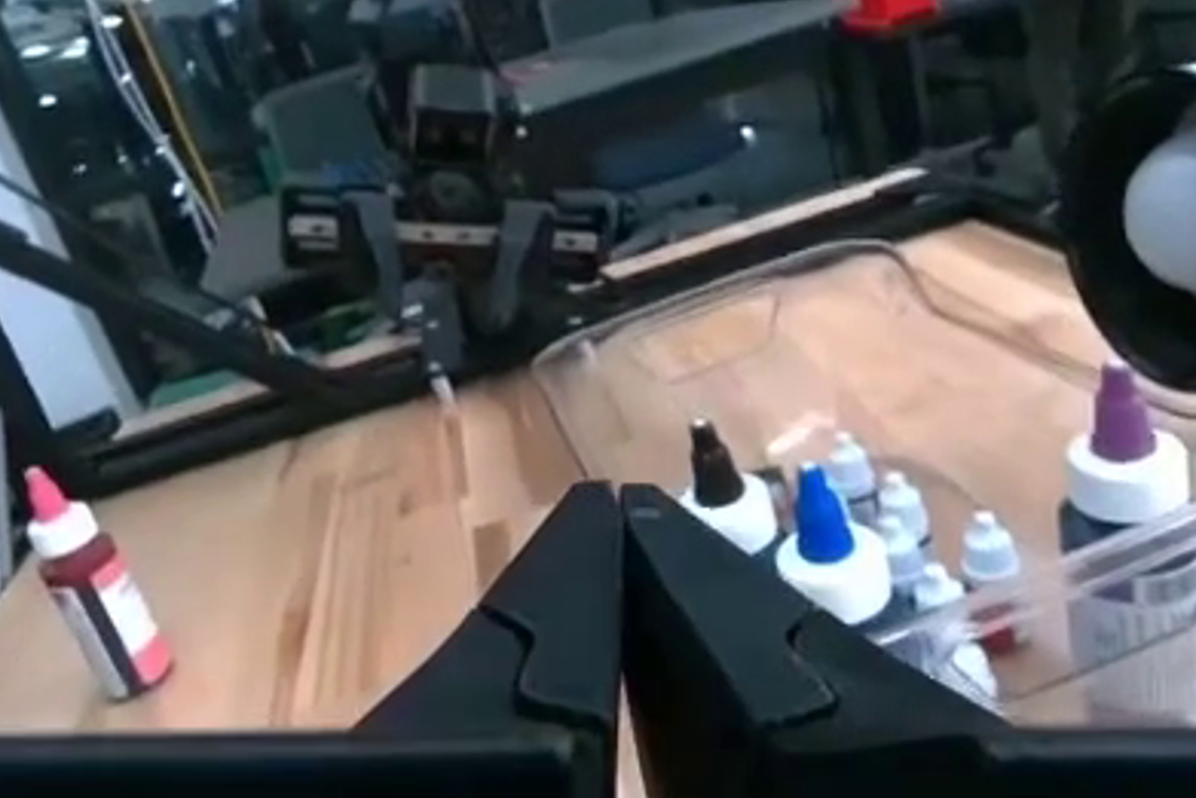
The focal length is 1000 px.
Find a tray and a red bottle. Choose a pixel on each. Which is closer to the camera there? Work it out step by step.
Tray: pixel (830, 343), depth ≈ 62.0 cm
Red bottle: pixel (81, 567), depth ≈ 45.5 cm
Compare the depths: 45.5 < 62.0
Closer: red bottle
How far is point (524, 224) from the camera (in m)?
0.542
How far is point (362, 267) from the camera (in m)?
0.542
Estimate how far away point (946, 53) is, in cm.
298.6
